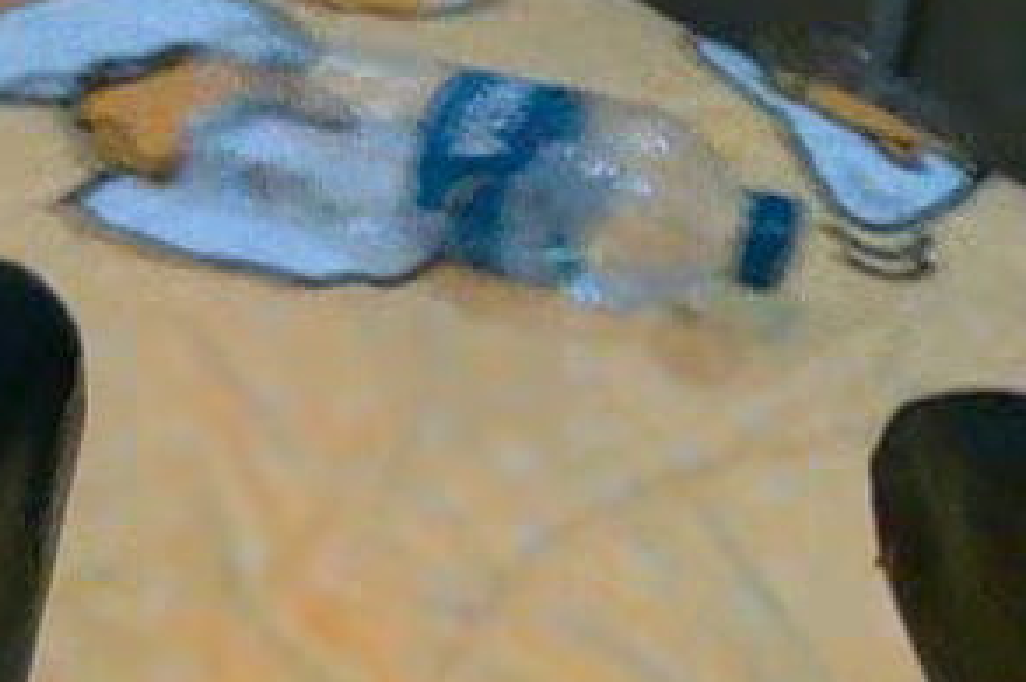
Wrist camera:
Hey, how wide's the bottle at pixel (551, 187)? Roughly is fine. 2 inches
